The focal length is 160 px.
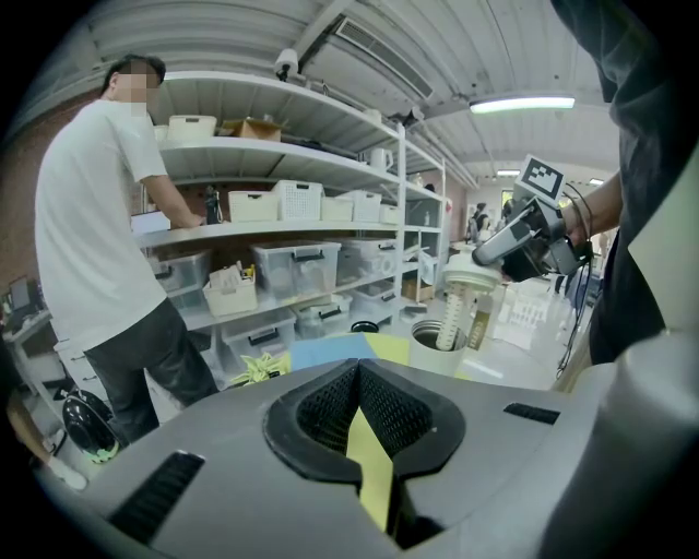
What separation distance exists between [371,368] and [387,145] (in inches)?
74.15

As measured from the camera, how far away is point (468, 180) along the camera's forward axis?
346.0 centimetres

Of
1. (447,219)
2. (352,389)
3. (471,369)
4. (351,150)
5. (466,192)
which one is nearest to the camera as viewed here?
(352,389)

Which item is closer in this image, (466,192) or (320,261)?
(320,261)

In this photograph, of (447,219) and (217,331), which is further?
(447,219)

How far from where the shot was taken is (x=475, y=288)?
7.68 inches

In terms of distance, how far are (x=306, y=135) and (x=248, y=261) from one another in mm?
1207

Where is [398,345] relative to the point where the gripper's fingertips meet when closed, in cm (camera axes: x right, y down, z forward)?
(12.0, 14.4, 34.7)

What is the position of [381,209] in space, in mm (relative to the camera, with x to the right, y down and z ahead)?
(214, -539, 1226)

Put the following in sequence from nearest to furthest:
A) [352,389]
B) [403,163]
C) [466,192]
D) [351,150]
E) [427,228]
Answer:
[352,389], [403,163], [351,150], [427,228], [466,192]

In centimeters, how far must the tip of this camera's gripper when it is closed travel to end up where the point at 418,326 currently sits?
16.6

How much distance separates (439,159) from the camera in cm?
258.6

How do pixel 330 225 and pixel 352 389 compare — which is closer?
pixel 352 389

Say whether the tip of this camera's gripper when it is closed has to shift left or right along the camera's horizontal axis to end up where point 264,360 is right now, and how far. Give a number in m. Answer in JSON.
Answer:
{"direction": "left", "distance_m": 0.182}

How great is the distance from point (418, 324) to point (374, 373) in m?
0.184

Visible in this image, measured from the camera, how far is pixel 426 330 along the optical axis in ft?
0.814

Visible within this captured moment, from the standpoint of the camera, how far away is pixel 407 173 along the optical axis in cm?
211.5

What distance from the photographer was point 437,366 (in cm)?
19.1

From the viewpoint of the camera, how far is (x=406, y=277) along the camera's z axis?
1930 millimetres

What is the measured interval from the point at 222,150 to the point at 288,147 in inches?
13.17

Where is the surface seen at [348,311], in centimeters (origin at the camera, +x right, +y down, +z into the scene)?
(-4.2, 26.8, 130.3)

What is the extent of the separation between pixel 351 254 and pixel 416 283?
3.612ft

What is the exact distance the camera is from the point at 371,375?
0.090 meters

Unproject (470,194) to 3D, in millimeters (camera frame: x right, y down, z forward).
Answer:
(3390, -2444, 3969)

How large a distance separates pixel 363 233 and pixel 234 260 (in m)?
1.290

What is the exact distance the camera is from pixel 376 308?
1.393 m

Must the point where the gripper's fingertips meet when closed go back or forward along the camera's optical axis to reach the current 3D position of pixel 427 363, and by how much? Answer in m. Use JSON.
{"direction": "forward", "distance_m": 0.086}
